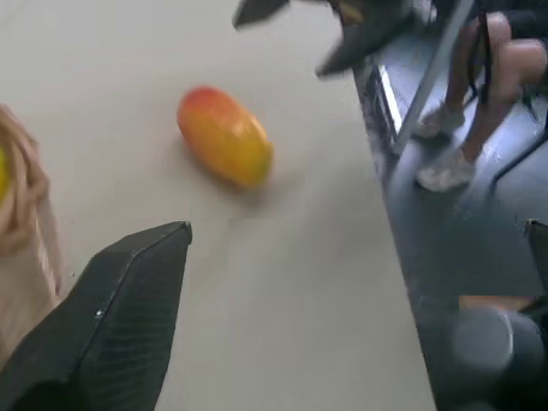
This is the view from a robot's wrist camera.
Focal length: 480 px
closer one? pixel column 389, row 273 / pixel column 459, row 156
Pixel column 389, row 273.
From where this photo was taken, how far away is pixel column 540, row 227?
9.3 cm.
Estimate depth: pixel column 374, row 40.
28.3 cm.
